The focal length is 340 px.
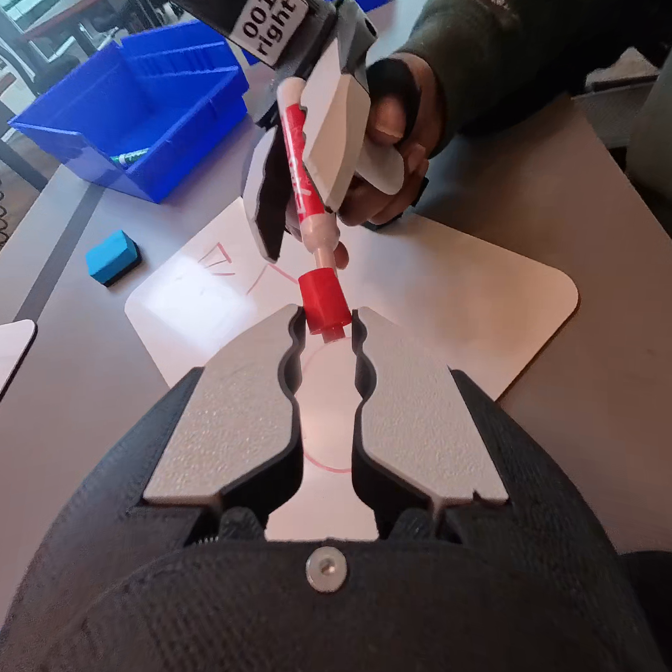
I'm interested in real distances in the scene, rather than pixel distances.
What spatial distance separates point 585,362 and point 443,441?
149 millimetres

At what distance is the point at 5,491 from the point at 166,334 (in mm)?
173

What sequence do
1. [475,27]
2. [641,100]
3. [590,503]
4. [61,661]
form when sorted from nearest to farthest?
[61,661]
[590,503]
[475,27]
[641,100]

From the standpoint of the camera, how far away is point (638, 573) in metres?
0.13

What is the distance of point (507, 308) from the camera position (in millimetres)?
208

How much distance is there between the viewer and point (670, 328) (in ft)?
0.57

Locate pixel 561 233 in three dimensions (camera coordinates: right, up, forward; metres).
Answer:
(0.144, 0.066, 0.221)

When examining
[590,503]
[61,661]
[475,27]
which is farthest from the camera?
[475,27]

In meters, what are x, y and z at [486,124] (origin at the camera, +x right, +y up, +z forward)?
(0.126, 0.177, 0.289)

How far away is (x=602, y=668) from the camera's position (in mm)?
42

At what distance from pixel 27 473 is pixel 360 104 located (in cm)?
35.5

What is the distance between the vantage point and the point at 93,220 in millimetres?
470

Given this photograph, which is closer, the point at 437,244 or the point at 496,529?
the point at 496,529

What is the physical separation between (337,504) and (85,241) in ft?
1.55

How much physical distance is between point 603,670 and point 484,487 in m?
0.03

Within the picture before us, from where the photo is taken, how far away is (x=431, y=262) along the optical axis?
24.3 cm

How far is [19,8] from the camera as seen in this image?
13.775 feet

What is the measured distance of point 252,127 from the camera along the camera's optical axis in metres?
0.45

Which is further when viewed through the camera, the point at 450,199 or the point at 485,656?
the point at 450,199

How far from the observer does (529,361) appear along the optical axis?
190 mm

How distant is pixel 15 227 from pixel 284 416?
371.3cm

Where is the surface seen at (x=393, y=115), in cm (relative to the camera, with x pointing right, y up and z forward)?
(2.6, 9.9, 15.5)

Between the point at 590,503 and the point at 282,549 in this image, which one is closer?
the point at 282,549
